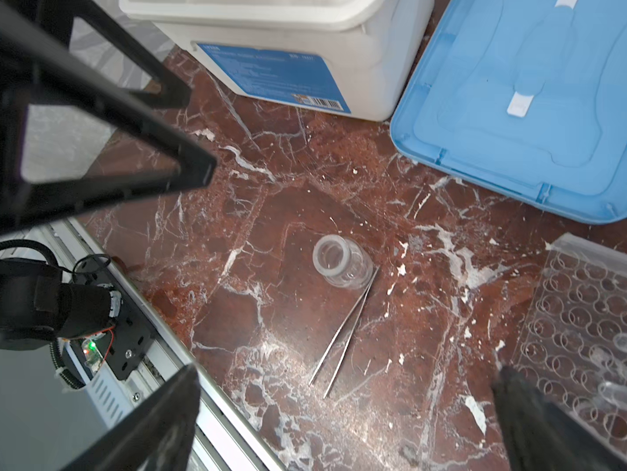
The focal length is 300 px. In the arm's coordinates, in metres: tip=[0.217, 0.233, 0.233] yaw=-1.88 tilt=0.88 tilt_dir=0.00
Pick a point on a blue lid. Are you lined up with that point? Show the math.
Blue lid: pixel (545, 95)
Going straight down, the gripper lands at: (418, 344)
Offset right in the picture: about 0.157 m
Offset up in the picture: about 0.231 m
Picture right, in the arm's axes = (cos(yaw), sin(yaw)) = (cos(-1.88), sin(-1.88)) = (-0.304, -0.953)
Picture up, in the arm's axes = (-sin(yaw), cos(yaw)) = (0.953, -0.304)
Move = offset right * picture right + offset up * picture up = 0.157 * (-0.304, -0.953) + 0.231 * (0.953, -0.304) = (0.172, -0.220) m
New position = tip + move = (0.217, 0.233) + (0.172, -0.220) = (0.389, 0.013) m
Distance to move = sqrt(0.172^2 + (-0.220)^2) = 0.279 m
Lined up (within 0.02 m)? 0.279 >= 0.02, so no
